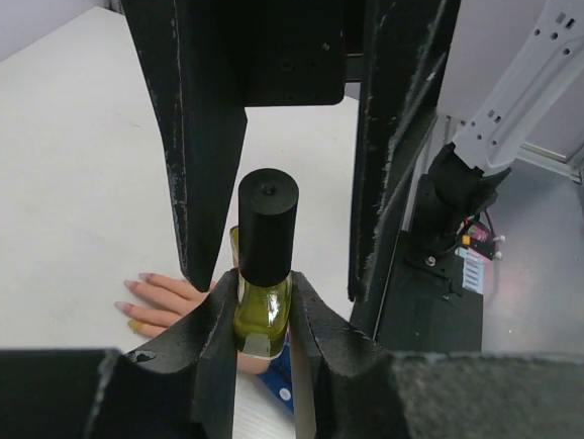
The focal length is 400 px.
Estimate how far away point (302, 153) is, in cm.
66.6
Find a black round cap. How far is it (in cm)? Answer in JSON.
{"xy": [268, 192], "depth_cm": 9.3}
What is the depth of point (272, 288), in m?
0.115
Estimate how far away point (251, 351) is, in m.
0.120
